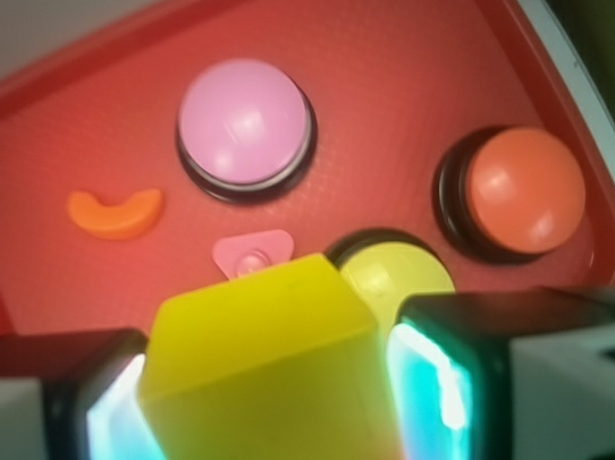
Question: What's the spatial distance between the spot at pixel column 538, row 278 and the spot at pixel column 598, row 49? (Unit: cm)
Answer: 17.6 cm

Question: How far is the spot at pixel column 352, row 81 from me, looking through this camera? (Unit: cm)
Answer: 24.3 cm

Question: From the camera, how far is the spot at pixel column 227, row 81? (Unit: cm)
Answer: 20.1 cm

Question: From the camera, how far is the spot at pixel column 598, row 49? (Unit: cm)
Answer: 26.2 cm

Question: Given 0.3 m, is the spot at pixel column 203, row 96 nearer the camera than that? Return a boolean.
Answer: true

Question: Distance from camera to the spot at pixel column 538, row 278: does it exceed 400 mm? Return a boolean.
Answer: false

